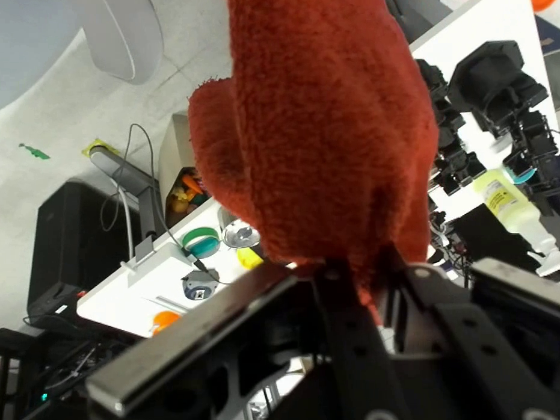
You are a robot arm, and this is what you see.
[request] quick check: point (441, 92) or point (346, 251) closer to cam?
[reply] Point (346, 251).
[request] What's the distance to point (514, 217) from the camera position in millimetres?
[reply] 946 millimetres.
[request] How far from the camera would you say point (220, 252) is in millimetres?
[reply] 972 millimetres.
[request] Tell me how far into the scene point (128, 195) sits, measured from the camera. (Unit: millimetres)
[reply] 1583 millimetres.
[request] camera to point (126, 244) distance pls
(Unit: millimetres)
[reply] 1474 millimetres.
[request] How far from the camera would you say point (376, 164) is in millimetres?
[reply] 137 millimetres.
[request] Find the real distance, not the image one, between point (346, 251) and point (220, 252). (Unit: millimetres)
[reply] 848 millimetres.
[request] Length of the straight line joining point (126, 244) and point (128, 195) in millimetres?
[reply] 204 millimetres.
